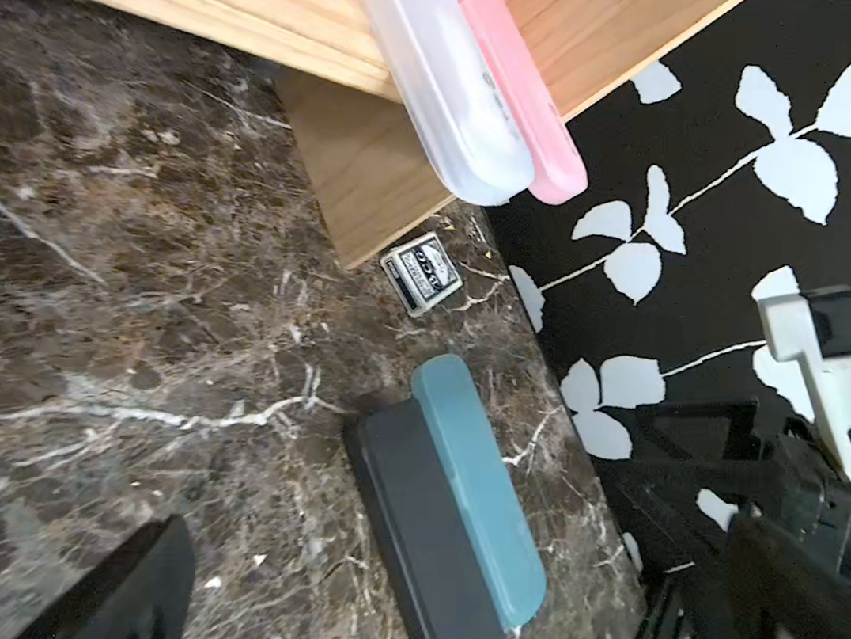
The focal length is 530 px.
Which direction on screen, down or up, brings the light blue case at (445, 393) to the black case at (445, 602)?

down

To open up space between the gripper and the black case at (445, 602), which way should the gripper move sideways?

right

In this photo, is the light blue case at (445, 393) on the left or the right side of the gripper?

left

